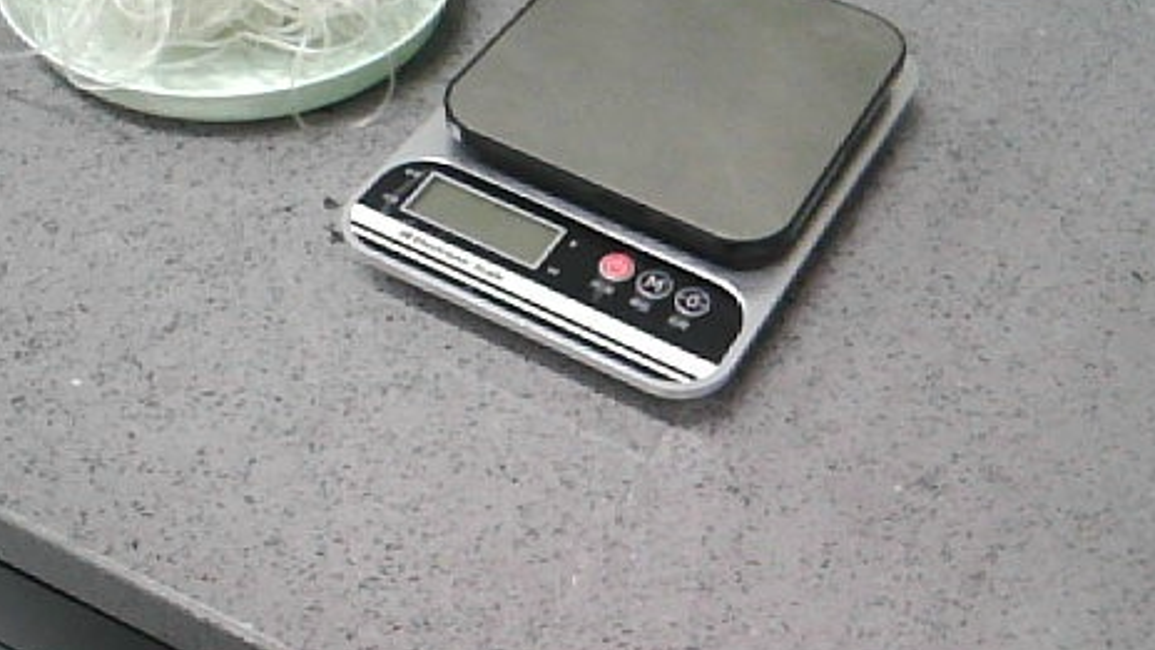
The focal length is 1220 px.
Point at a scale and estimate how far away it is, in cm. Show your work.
Location: (631, 175)
Endpoints: (484, 48), (808, 257)
Apparent size = sqrt((808 - 484)^2 + (257 - 48)^2) = 386 px
Physical size ≈ 14.2 cm
Depth = focal length * physical size / apparent size = 1220 * 14.2 / 386 = 44.9 cm
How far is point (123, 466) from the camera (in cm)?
38.3
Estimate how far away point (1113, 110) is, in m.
0.511
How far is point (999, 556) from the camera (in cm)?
38.4
